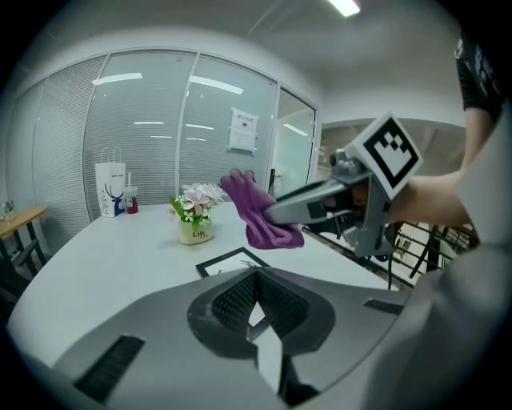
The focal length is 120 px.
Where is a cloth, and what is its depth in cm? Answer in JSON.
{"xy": [261, 215], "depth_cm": 15.9}
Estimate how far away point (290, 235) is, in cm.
14.1
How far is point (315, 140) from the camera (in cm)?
185.6
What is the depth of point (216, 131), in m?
1.123
